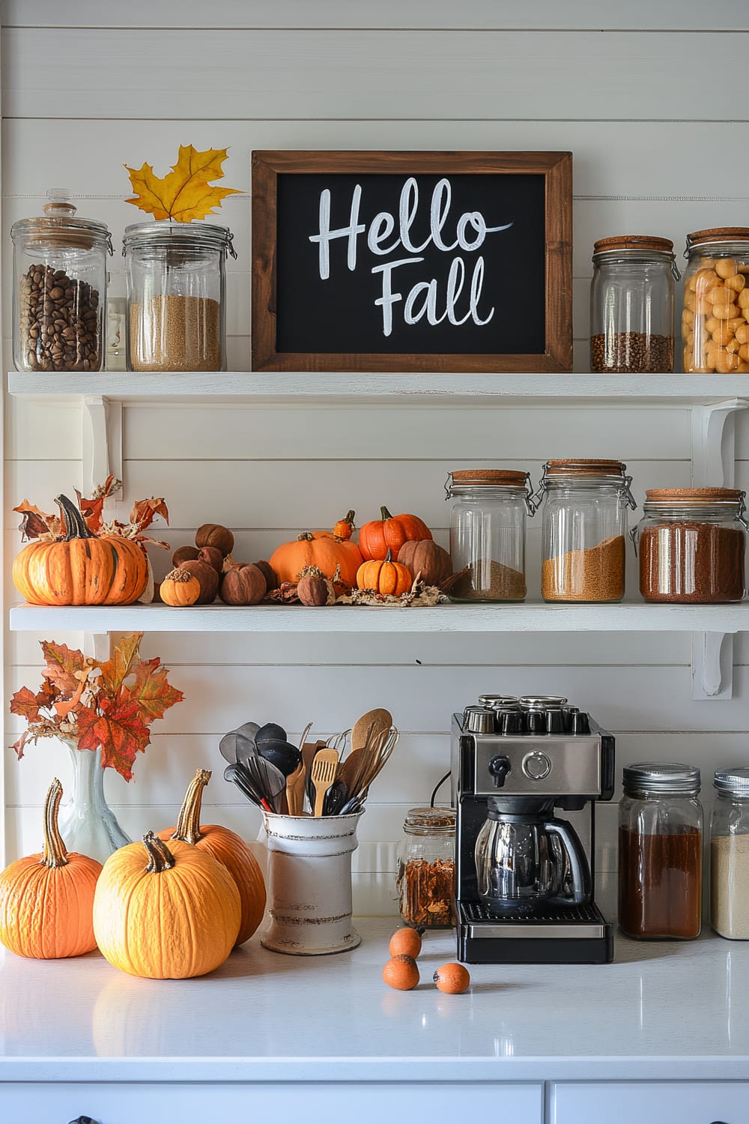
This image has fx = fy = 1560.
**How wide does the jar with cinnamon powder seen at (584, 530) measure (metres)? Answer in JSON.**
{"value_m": 0.09}

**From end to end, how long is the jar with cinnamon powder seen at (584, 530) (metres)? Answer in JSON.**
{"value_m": 0.16}

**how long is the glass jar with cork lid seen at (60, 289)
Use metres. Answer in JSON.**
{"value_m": 0.20}

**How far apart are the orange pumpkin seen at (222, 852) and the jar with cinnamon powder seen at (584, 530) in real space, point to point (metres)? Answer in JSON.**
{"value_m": 0.55}

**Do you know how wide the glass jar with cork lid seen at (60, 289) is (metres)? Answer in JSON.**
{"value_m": 0.10}

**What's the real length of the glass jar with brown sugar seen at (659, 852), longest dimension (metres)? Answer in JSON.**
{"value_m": 0.20}

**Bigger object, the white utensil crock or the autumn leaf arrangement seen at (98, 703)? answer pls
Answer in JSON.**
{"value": "autumn leaf arrangement"}

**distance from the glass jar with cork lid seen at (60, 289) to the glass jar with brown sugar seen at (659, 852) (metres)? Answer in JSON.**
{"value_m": 0.93}

